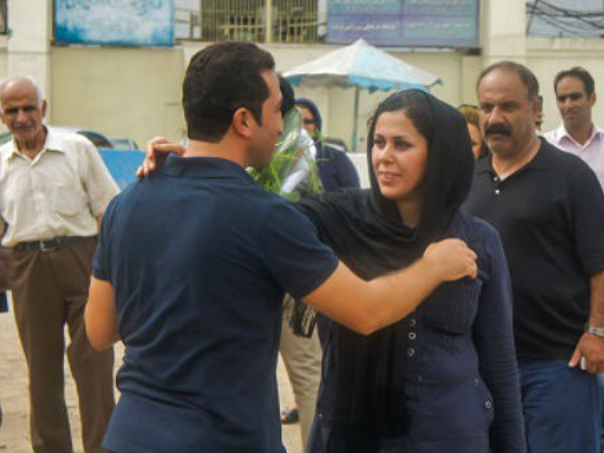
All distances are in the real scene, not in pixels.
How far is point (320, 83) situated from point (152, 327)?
18923 millimetres

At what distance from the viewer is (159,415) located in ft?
8.21

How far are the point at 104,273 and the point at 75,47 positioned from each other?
28682 millimetres

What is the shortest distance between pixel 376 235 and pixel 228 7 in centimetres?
2926

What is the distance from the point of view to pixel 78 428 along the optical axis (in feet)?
20.3

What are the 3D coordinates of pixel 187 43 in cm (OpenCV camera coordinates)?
(-324, -518, 3046)

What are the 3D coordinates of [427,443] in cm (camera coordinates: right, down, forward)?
(34, 58, 290)

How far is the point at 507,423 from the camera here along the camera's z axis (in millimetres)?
3030

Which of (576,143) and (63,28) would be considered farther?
(63,28)

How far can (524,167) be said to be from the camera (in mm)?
4068

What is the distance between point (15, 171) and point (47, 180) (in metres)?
0.18

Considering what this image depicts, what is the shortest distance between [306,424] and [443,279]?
258cm

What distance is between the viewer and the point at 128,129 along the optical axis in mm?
30539

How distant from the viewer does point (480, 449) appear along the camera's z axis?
9.57 ft

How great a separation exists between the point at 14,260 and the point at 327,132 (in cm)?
2488

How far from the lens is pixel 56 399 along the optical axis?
5533mm

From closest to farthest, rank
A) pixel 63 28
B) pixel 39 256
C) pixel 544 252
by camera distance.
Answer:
pixel 544 252
pixel 39 256
pixel 63 28

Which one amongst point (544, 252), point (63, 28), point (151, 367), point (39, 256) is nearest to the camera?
point (151, 367)

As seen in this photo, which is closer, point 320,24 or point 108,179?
point 108,179

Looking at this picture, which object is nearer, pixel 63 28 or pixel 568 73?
pixel 568 73

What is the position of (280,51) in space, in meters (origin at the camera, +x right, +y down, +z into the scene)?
(-0.60, -4.93, 30.30)

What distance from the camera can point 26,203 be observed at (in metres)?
5.41

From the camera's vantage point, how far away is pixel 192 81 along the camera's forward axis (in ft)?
8.36
